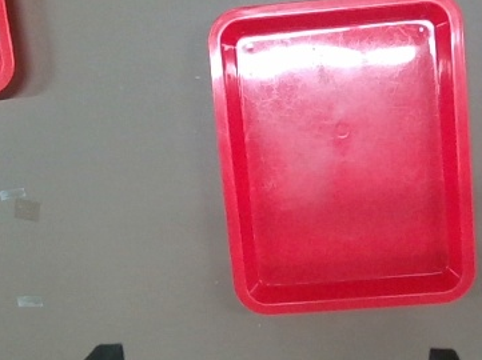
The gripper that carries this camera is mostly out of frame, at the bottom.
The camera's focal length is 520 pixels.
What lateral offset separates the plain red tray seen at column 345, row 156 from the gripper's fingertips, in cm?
Right by 4.7 centimetres.
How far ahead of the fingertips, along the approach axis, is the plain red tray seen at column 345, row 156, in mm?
418 millimetres.
